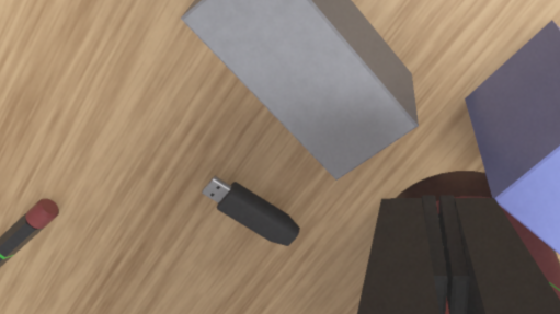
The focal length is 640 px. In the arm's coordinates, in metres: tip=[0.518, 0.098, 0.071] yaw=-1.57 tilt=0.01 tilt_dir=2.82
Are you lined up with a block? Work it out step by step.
Block: at (306, 51)
Where the gripper would land: (408, 17)
Offset right in the image ≈ -0.027 m
Offset up in the image ≈ 0.003 m
Image right, in the arm's axes = (cos(yaw), sin(yaw)) = (cos(-1.57), sin(-1.57)) = (0.001, -1.000)
Image up, in the arm's axes = (-sin(yaw), cos(yaw)) = (1.000, 0.001)
Move = offset right × image right + offset up × image up = -0.027 × (0.001, -1.000) + 0.003 × (1.000, 0.001) = (0.003, 0.027) m
Target = tip + move = (0.518, 0.098) + (0.003, 0.027) = (0.521, 0.125) m
Length of the move = √(0.003² + 0.027²) = 0.027 m
Lined up (within 0.02 m)? 0.027 ≥ 0.02, so no
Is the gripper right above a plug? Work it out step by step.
Plug: at (252, 211)
Where the gripper would land: (408, 17)
Offset right in the image ≈ -0.051 m
Offset up in the image ≈ -0.065 m
Image right, in the arm's axes = (cos(yaw), sin(yaw)) = (cos(-1.57), sin(-1.57)) = (0.001, -1.000)
Image up, in the arm's axes = (-sin(yaw), cos(yaw)) = (1.000, 0.001)
Move = offset right × image right + offset up × image up = -0.051 × (0.001, -1.000) + (-0.065) × (1.000, 0.001) = (-0.065, 0.051) m
Target = tip + move = (0.518, 0.098) + (-0.065, 0.051) = (0.453, 0.149) m
Length of the move = √((-0.065)² + 0.051²) = 0.083 m
Lined up (within 0.02 m)? 0.083 ≥ 0.02, so no
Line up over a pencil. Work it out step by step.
Pencil: at (14, 239)
Where the gripper would land: (408, 17)
Offset right in the image ≈ -0.134 m
Offset up in the image ≈ -0.076 m
Image right, in the arm's axes = (cos(yaw), sin(yaw)) = (cos(-1.57), sin(-1.57)) = (0.001, -1.000)
Image up, in the arm's axes = (-sin(yaw), cos(yaw)) = (1.000, 0.001)
Move = offset right × image right + offset up × image up = -0.134 × (0.001, -1.000) + (-0.076) × (1.000, 0.001) = (-0.076, 0.134) m
Target = tip + move = (0.518, 0.098) + (-0.076, 0.134) = (0.442, 0.232) m
Length of the move = √((-0.076)² + 0.134²) = 0.154 m
Lined up already (within 0.02 m)? 0.154 ≥ 0.02, so no
